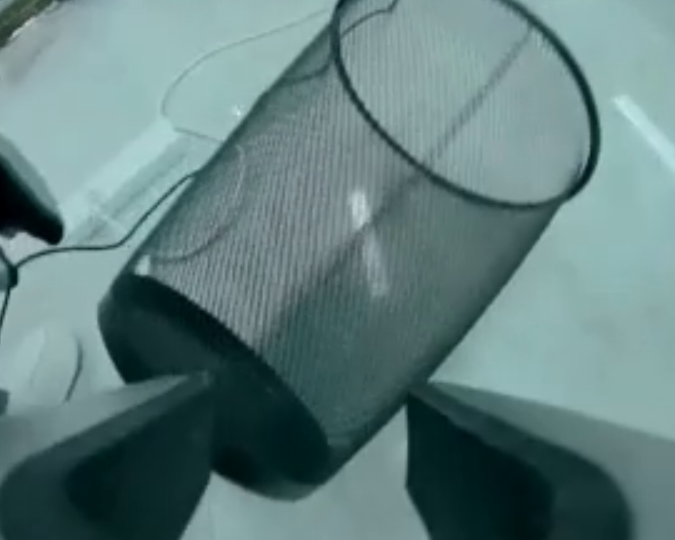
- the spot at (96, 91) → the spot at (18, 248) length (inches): 19
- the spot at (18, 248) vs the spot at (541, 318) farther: spot at (18, 248)
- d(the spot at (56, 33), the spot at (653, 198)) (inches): 91
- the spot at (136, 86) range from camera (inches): 28
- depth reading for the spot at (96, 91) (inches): 31
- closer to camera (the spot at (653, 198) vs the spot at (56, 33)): spot at (653, 198)
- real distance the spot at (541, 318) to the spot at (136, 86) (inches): 34
